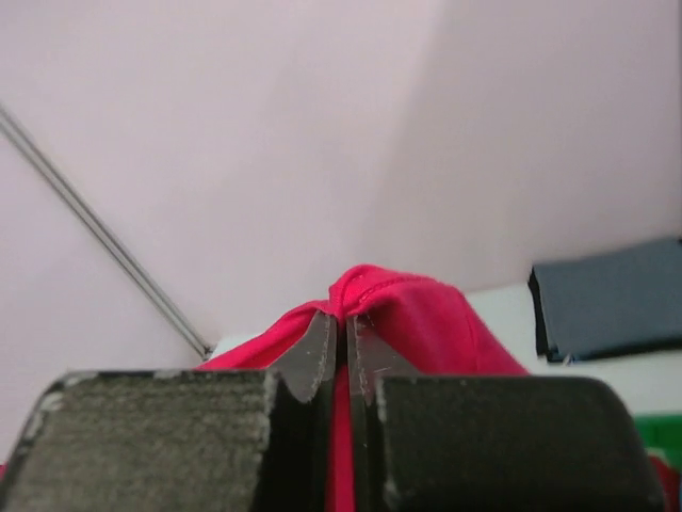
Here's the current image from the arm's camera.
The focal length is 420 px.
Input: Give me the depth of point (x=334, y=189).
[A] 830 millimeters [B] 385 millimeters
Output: A
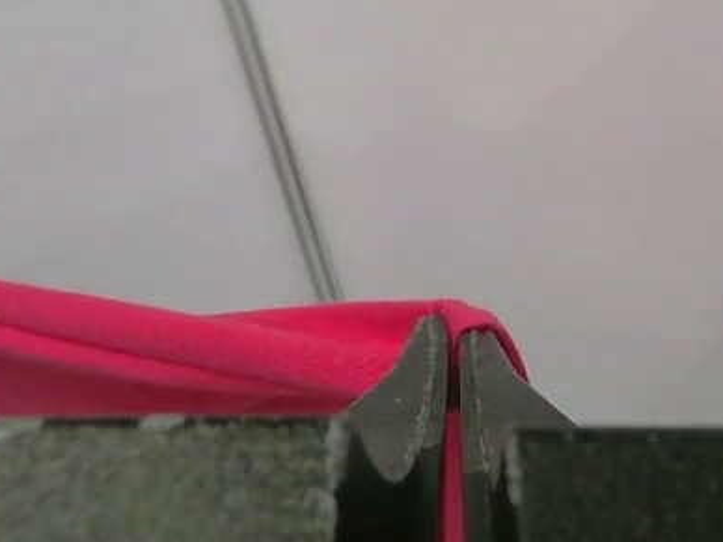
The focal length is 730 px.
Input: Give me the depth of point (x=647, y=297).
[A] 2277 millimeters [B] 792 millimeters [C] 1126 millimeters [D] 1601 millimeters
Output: B
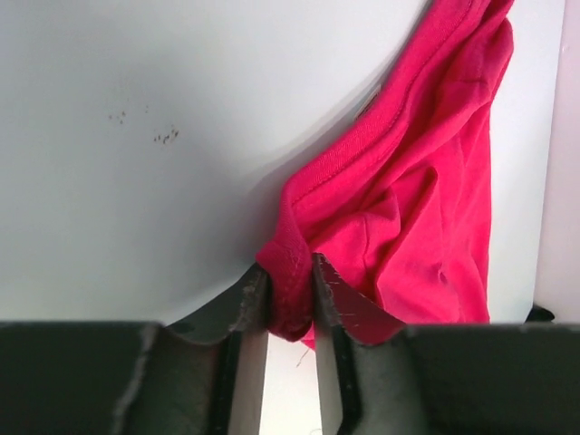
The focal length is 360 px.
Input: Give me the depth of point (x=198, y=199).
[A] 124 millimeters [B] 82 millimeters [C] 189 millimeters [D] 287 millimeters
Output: A
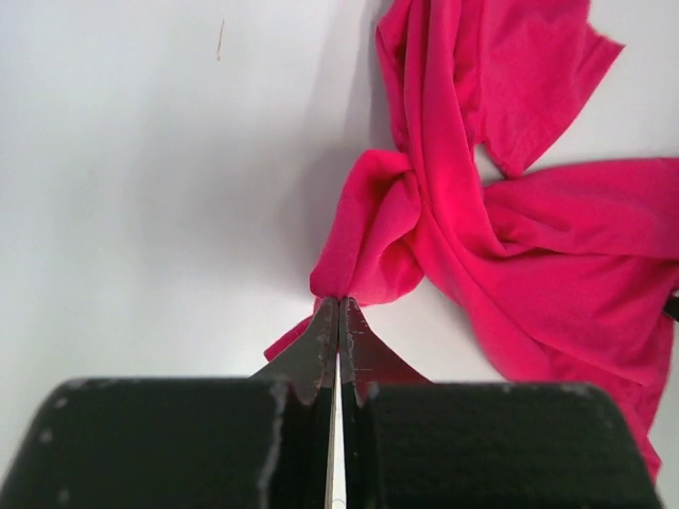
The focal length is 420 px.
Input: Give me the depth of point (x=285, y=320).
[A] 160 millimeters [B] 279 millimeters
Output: B
